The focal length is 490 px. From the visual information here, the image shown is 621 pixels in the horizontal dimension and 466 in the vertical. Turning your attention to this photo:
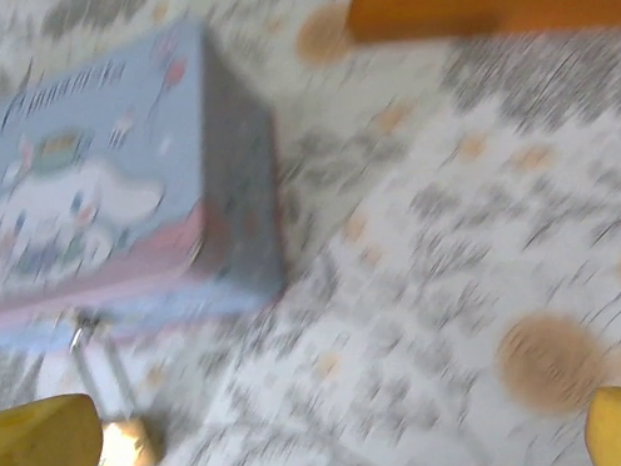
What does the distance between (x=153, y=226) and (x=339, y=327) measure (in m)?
0.095

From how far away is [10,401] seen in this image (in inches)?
11.79

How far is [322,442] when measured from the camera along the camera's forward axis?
0.216 m

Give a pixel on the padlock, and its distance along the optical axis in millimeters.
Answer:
[122,445], 238 millimeters

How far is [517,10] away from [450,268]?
0.130 metres

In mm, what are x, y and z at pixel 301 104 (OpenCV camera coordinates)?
(-5, -75, 286)

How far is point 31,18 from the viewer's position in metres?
0.448

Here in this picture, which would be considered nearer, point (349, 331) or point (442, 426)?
point (442, 426)

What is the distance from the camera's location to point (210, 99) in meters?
0.215

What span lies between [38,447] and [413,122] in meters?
0.217

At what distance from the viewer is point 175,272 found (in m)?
0.185

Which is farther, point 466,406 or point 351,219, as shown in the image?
point 351,219

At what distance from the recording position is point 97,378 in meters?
0.279

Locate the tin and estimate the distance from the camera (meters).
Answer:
(84, 192), 0.221 meters

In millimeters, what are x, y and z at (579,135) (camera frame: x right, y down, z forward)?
(122, -44, 213)

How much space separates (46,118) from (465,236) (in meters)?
0.214

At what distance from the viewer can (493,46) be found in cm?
24.6

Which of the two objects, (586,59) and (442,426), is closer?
(442,426)

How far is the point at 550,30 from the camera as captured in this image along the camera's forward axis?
0.771 feet
